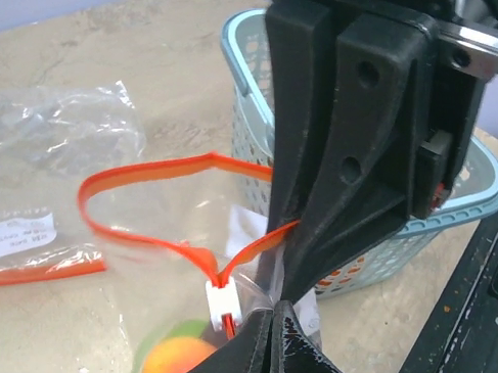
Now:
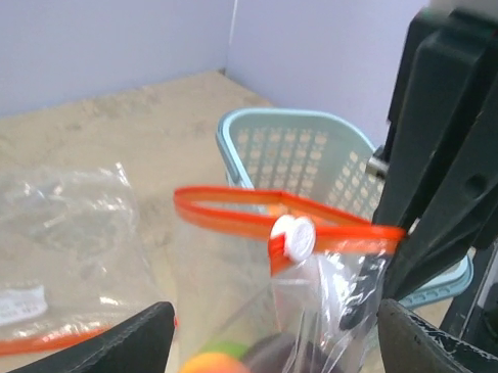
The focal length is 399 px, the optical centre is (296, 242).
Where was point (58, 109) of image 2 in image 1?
[50, 23]
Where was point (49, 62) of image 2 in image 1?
out of view
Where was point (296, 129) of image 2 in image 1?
hidden
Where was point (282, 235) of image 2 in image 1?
moved
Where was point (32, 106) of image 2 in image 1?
[21, 20]
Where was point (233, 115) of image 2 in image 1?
[239, 19]
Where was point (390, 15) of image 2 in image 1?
out of view
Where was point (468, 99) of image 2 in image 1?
moved
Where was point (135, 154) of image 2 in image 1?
[137, 72]
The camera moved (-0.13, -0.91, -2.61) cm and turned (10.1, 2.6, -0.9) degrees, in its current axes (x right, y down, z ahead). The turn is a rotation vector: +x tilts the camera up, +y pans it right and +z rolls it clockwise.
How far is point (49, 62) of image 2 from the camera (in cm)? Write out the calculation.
In image 1: out of view, so can't triangulate
Depth by eye ≈ 62.2 cm
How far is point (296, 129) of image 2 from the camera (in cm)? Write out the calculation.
In image 1: hidden, so can't triangulate
Depth by eye ≈ 50.2 cm
